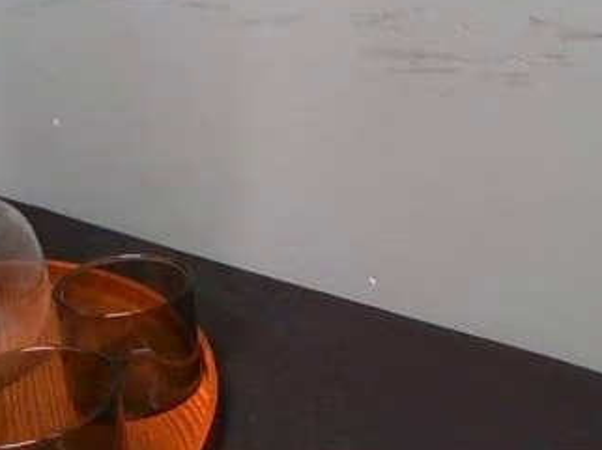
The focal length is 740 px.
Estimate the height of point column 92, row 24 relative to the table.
~15.6 cm.
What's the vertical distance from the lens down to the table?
~22.1 cm.
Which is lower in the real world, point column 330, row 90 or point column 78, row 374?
Point column 78, row 374.
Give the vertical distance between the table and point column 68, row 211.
~0.0 cm.
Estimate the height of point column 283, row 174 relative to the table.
~7.3 cm.
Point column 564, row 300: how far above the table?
~3.3 cm.
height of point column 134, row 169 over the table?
~5.1 cm.
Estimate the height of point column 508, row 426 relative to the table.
~0.0 cm.
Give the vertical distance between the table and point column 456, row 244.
~5.1 cm.
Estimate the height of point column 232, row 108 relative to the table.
~11.1 cm.
